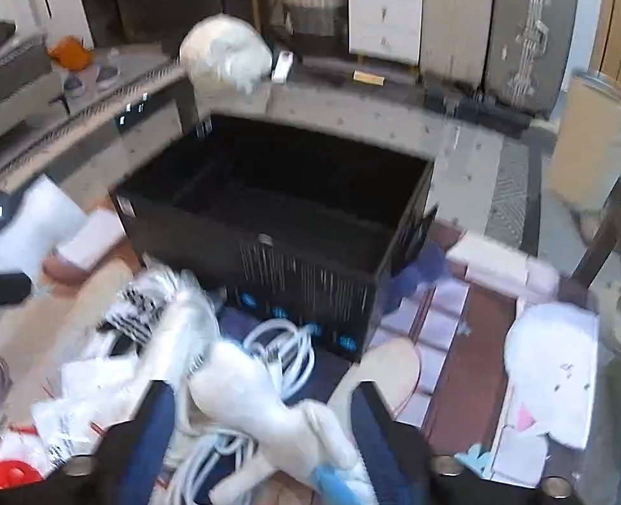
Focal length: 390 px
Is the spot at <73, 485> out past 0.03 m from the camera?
yep

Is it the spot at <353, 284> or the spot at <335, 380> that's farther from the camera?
Probably the spot at <335, 380>.

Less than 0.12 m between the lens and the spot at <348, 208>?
nope

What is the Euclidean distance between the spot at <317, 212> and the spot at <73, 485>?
Estimated: 0.274 m.

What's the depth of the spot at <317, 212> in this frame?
Maybe 0.315 m.

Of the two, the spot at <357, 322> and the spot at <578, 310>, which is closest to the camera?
the spot at <357, 322>

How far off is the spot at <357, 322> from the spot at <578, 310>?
0.191 m or so.

